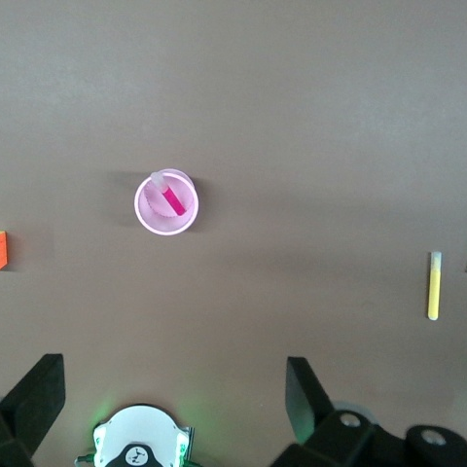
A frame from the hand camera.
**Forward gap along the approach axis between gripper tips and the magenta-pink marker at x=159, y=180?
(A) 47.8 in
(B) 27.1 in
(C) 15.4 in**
(C)

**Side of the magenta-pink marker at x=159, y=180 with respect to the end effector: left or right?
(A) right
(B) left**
(B)

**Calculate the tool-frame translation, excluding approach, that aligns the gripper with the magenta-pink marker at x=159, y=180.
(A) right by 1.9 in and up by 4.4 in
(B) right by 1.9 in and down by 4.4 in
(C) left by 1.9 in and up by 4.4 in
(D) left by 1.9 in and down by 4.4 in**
(C)

